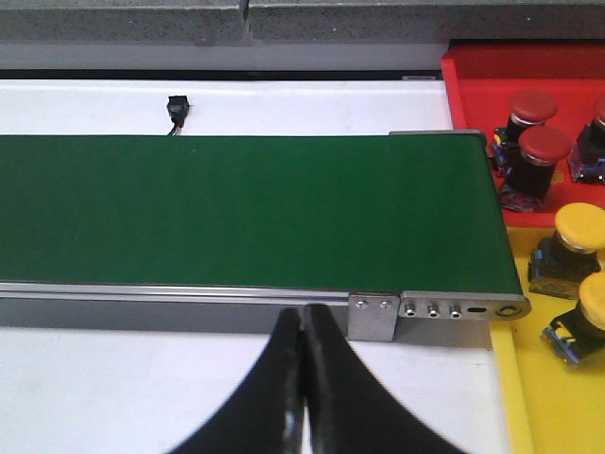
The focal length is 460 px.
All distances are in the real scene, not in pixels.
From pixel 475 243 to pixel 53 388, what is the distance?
0.32 metres

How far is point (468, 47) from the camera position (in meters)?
0.50

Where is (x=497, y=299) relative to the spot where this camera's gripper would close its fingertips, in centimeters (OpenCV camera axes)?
(11.8, 1.9, 17.0)

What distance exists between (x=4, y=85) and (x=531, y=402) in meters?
0.66

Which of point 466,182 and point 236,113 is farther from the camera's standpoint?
point 236,113

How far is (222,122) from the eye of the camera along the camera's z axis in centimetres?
51.4

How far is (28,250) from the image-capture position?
0.33 meters

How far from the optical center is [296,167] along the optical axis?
36.8 centimetres

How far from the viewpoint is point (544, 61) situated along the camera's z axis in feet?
1.65

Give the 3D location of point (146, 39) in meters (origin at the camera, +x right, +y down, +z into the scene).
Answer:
(-0.178, -0.198, 0.521)

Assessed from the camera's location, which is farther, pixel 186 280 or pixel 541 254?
pixel 541 254

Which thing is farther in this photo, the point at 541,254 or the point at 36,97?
the point at 36,97

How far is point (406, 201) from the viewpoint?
13.43 inches

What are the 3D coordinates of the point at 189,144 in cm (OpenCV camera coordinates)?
(-9.8, -6.2, 39.1)

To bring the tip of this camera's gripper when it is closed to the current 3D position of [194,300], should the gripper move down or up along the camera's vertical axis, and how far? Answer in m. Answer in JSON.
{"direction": "down", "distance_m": 0.025}

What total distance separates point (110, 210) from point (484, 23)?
1.302 ft

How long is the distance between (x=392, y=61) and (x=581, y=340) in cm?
35.3

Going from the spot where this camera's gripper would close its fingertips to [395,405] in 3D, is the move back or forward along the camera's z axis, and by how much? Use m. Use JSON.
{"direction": "back", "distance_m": 0.045}

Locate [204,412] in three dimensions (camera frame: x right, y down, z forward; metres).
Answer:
(-0.071, 0.137, 0.326)

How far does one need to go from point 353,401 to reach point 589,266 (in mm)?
312

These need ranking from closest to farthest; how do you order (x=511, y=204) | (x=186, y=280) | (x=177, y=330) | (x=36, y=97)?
(x=186, y=280) < (x=177, y=330) < (x=511, y=204) < (x=36, y=97)

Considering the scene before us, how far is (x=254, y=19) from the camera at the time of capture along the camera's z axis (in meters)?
0.49

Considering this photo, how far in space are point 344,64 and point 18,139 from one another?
340 mm

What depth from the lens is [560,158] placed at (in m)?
0.35

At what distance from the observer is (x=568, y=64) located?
503mm

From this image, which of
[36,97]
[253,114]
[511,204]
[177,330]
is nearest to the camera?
[177,330]

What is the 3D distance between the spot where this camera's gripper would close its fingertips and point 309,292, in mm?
186
